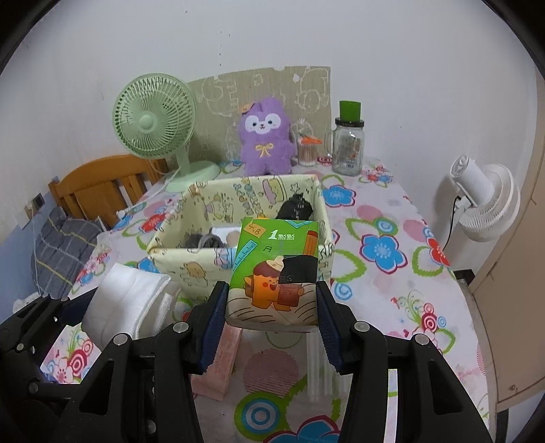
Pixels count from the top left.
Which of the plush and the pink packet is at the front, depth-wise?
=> The pink packet.
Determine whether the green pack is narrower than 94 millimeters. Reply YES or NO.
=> YES.
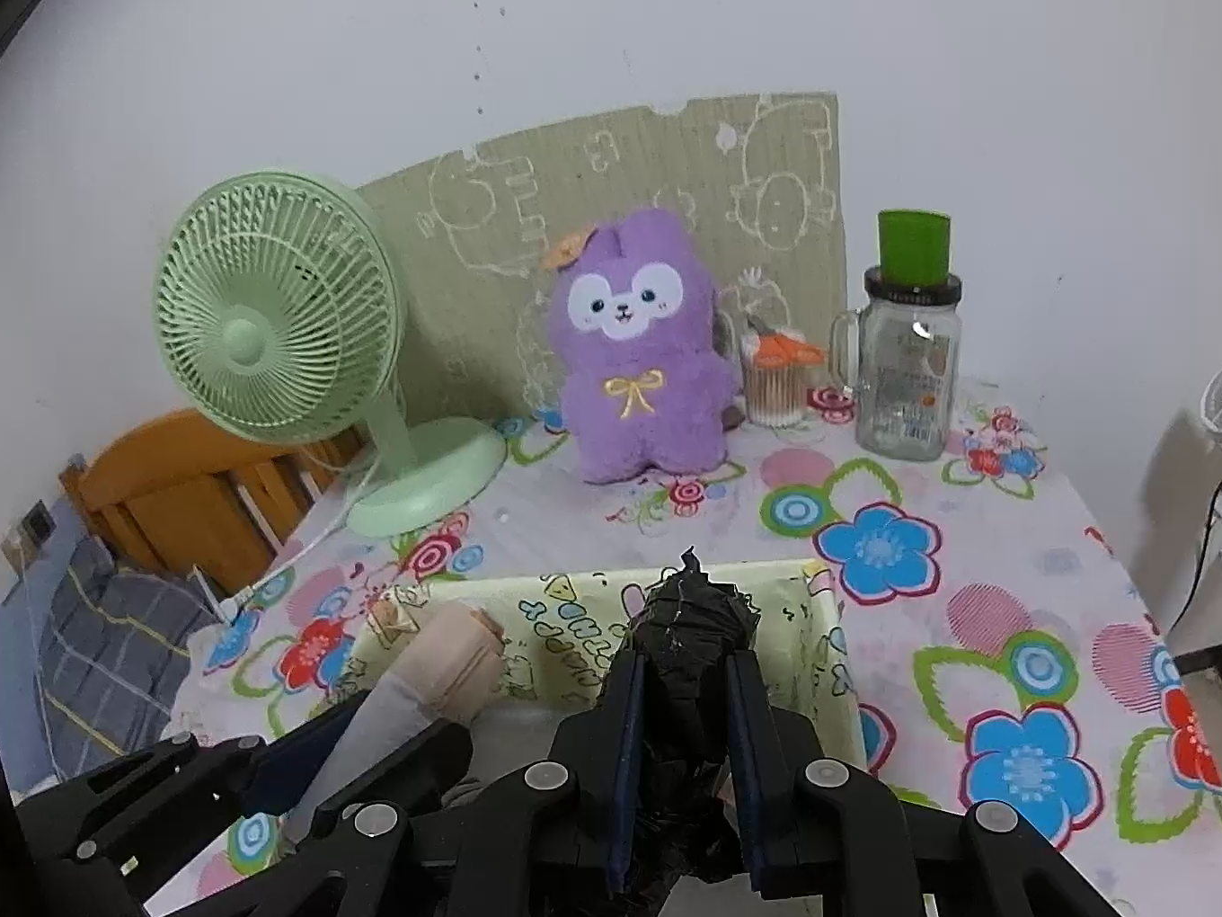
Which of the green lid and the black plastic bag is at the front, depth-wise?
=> The black plastic bag.
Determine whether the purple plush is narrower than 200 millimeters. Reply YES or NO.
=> YES.
